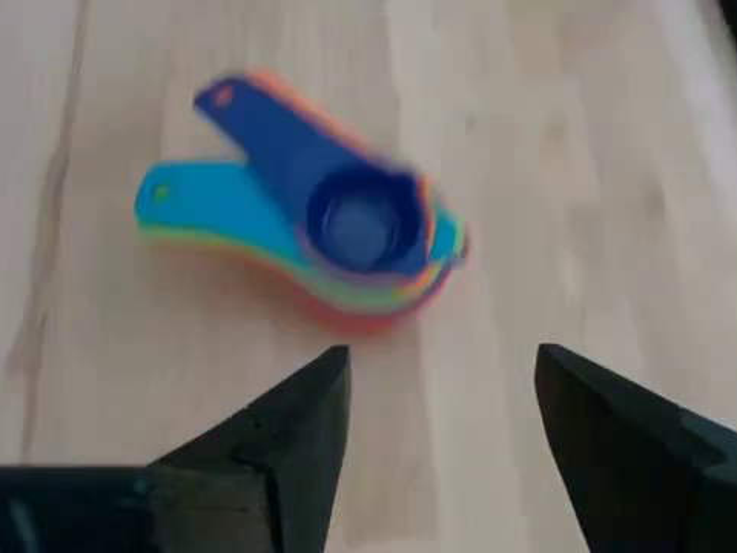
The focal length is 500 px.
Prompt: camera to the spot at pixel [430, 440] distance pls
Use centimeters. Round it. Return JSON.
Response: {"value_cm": 26}

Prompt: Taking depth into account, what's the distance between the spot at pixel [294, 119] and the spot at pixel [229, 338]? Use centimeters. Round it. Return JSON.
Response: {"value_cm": 11}

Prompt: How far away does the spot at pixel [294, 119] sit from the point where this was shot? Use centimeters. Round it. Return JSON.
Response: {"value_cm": 22}

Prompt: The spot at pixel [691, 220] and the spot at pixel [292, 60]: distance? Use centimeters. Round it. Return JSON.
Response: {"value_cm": 29}

